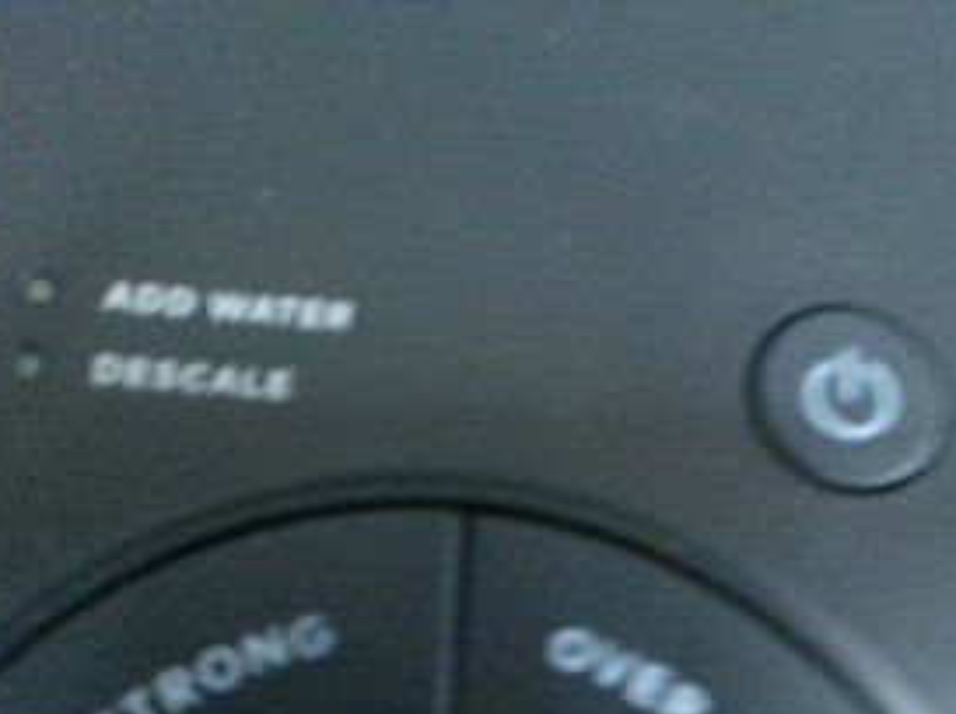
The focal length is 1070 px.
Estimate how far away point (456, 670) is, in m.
0.06
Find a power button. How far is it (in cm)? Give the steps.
Location: (852, 397)
Opposite edges: (754, 399), (947, 399)
Span in the image = 947 − 754 = 193 px
Actual span ≈ 1.2 cm
Depth = focal length × actual span ÷ span in the image = 1070 × 1.2 ÷ 193 = 6.7 cm
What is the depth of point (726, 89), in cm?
7.3
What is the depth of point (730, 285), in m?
0.07
